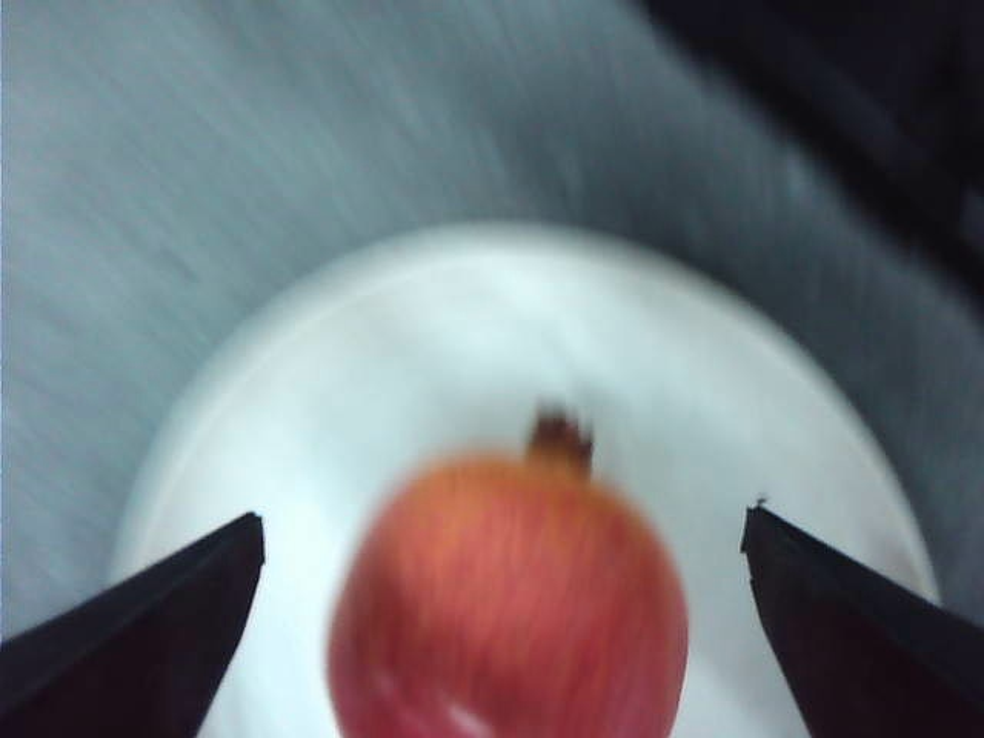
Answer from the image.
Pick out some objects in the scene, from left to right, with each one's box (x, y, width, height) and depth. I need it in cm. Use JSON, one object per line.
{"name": "white plate", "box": [112, 224, 823, 514], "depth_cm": 19.8}
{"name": "red apple", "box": [329, 417, 358, 321], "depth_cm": 13.3}

